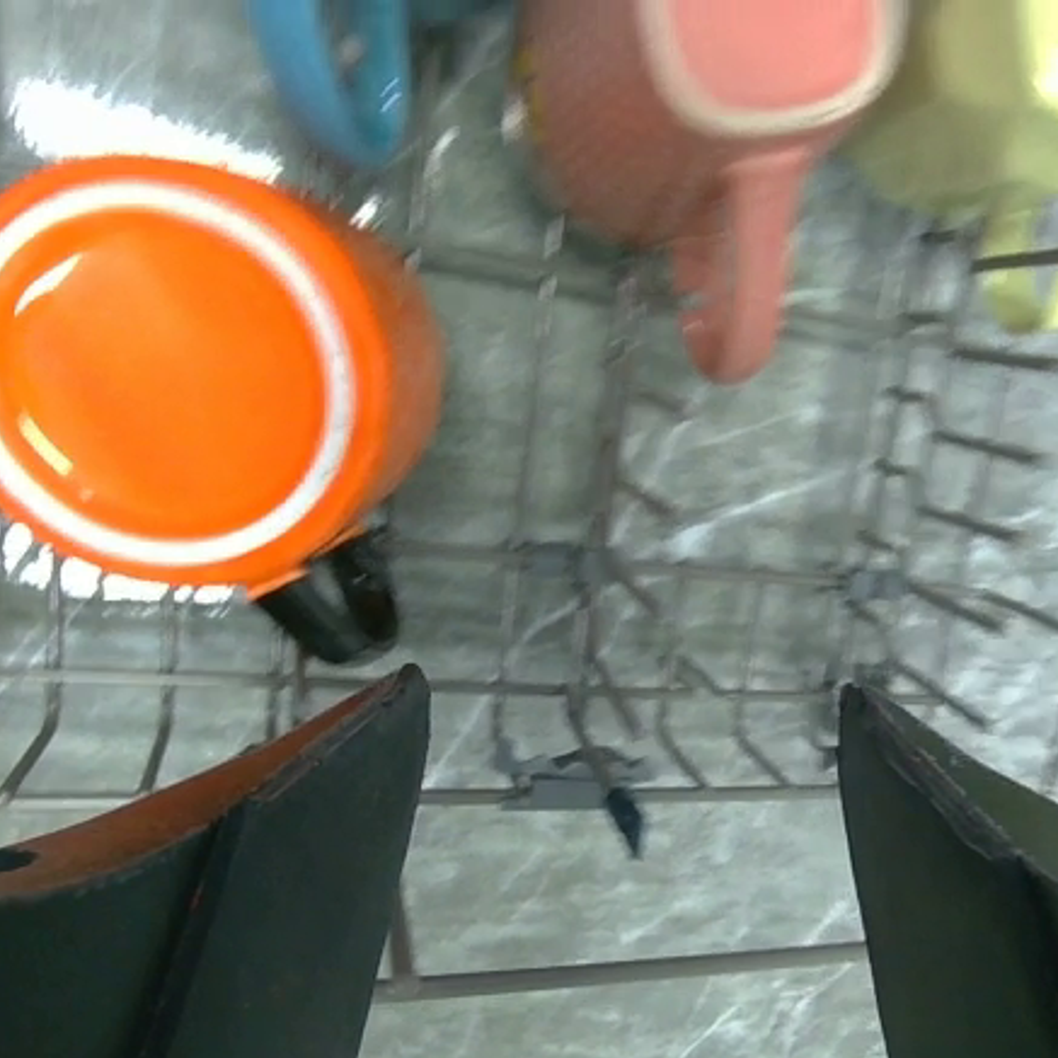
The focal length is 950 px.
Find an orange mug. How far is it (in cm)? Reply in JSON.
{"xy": [163, 364], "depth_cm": 17.1}
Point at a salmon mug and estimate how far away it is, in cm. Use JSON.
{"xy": [722, 98], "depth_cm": 17.3}
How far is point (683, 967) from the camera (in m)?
0.215
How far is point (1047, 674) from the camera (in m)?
0.442
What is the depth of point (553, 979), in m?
0.201
